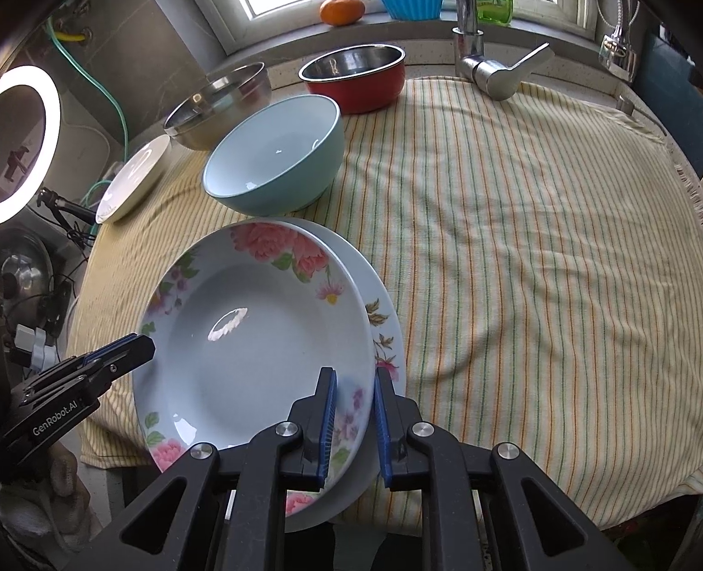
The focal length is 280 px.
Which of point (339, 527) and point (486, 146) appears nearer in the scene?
point (339, 527)

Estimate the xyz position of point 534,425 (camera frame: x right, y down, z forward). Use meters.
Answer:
(0.104, 0.077, 0.119)

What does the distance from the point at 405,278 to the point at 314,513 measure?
0.142m

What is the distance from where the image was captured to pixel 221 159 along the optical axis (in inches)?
7.48

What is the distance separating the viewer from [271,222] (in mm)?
157

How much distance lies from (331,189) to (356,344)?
137 millimetres

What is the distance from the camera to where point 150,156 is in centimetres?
35.0

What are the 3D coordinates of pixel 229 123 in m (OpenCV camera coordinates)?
(-0.130, -0.178, 0.245)

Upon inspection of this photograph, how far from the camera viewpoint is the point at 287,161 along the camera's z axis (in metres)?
0.196

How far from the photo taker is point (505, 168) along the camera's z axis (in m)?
0.187

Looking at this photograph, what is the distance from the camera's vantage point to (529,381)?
130 millimetres

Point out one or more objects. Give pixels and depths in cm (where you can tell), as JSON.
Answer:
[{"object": "red bowl", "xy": [355, 77], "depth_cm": 19.6}, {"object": "faucet", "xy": [486, 65]}, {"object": "large steel bowl", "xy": [214, 106], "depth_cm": 21.8}, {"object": "white plate", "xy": [133, 178], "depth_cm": 35.2}, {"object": "light blue bowl", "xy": [273, 156], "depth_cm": 20.1}, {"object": "striped cloth", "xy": [531, 260], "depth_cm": 15.7}]

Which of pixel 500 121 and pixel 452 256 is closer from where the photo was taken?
pixel 452 256

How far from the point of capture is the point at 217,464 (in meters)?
0.059

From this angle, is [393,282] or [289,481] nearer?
[289,481]

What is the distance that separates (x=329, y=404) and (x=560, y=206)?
8.25 inches

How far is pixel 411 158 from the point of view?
210 millimetres

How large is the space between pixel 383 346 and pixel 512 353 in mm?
78
